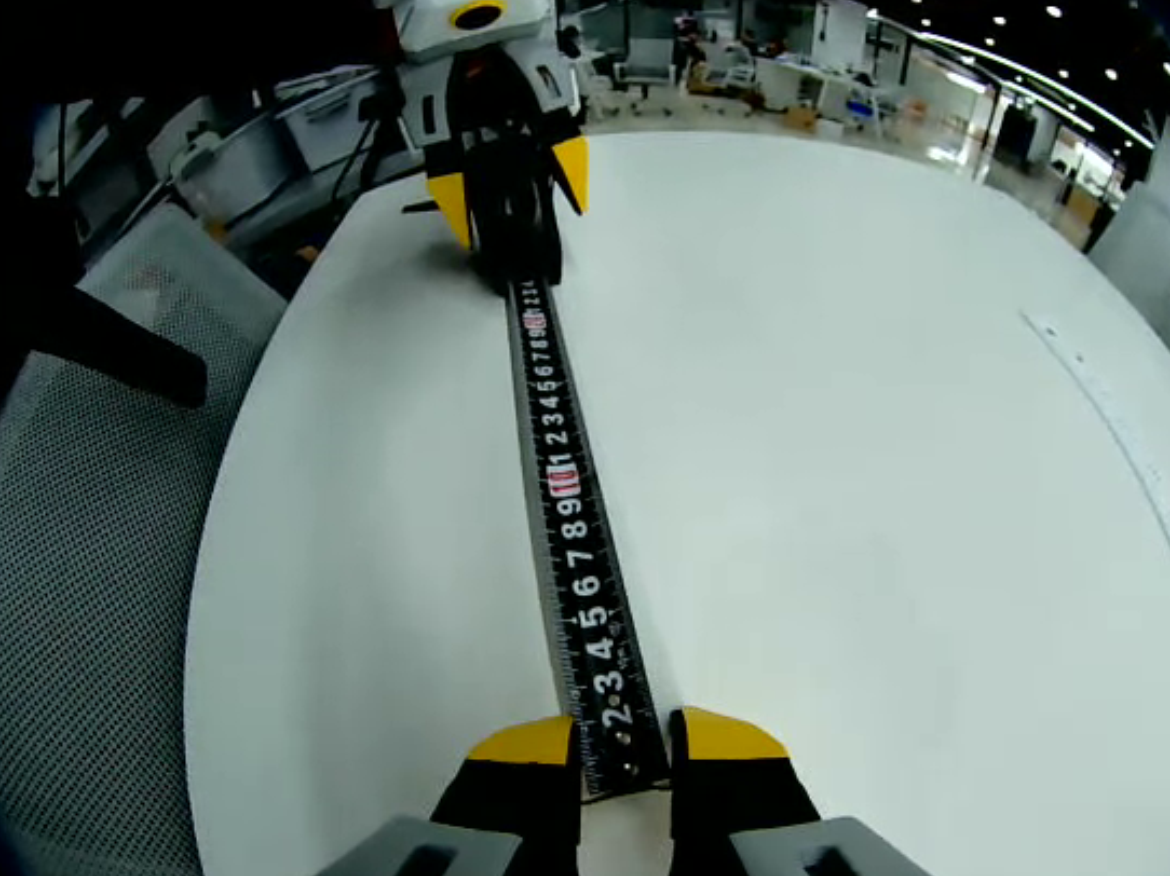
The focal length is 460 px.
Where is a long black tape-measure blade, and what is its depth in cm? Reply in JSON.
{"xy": [588, 613], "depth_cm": 13.3}
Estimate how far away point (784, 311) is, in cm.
22.9
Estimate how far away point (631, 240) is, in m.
0.27
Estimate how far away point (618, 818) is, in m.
0.11
